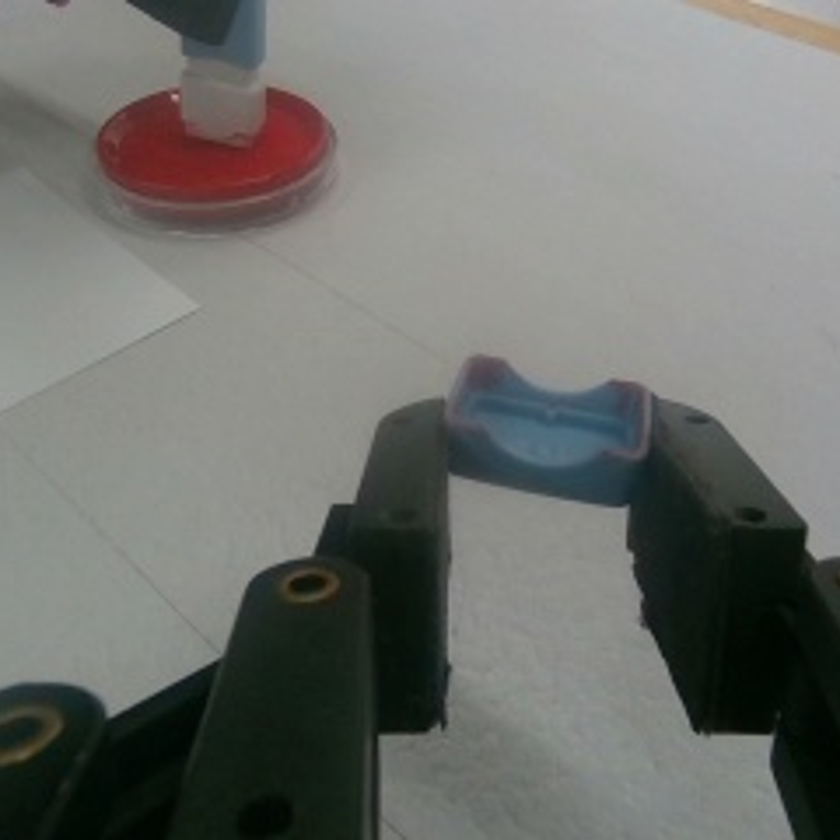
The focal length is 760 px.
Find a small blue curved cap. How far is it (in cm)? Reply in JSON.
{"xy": [547, 428], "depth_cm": 8.2}
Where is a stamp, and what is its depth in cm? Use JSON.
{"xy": [225, 71], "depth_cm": 23.3}
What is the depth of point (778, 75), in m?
0.345
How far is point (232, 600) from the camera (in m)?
0.155
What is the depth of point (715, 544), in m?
0.071
